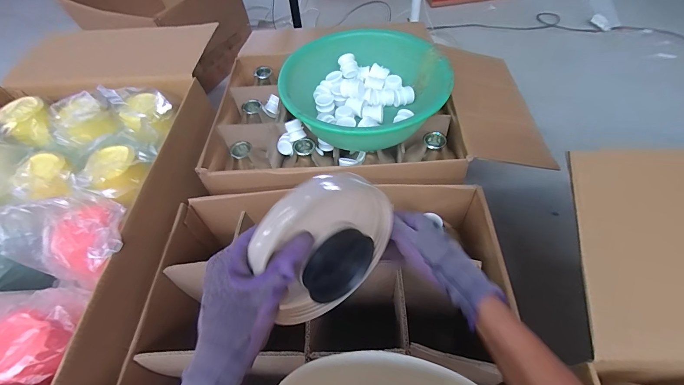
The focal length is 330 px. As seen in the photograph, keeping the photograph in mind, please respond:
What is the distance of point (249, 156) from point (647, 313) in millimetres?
858

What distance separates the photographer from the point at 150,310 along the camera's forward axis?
21.61 inches

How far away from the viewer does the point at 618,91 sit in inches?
63.78

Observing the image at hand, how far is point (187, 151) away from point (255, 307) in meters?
0.609

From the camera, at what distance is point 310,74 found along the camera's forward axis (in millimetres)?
799

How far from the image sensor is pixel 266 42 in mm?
1073

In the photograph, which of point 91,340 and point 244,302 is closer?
point 244,302

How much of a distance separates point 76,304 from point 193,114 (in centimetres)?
44.2

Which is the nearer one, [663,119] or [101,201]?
[101,201]

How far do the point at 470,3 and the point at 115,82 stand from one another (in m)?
1.765

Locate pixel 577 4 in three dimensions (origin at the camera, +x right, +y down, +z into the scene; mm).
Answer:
(1142, -912, 1610)

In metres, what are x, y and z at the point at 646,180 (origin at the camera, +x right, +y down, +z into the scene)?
(0.624, -0.024, 0.679)

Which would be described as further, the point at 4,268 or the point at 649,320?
the point at 4,268

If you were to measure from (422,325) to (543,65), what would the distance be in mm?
1703

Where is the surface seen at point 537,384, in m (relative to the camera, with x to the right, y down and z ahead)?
(0.168, 0.164, 0.284)

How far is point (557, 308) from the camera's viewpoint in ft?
2.628

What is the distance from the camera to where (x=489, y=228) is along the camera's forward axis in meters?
0.579

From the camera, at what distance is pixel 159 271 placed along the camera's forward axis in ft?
1.913

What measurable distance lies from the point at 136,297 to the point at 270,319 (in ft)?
1.319

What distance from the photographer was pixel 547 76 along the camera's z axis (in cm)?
182.0

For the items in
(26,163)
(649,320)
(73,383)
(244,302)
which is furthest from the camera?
(26,163)

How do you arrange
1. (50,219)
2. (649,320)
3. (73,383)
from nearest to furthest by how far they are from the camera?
1. (73,383)
2. (50,219)
3. (649,320)

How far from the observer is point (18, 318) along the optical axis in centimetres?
47.3
